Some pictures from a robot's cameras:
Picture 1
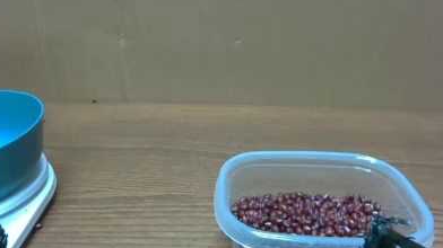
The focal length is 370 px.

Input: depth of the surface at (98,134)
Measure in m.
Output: 0.533 m.
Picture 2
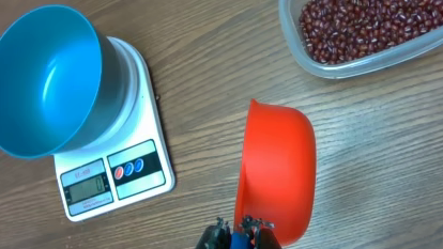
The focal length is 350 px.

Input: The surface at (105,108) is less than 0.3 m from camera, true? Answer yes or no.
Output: No.
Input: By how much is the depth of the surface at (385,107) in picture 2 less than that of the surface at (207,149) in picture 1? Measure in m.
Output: 0.166 m.
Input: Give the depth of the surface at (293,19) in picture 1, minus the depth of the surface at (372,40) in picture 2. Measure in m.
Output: 0.259 m.
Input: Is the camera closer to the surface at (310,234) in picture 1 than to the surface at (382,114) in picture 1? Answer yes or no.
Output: Yes.
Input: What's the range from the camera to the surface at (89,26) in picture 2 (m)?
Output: 0.393 m.
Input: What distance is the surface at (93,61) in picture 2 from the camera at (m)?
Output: 0.433 m.
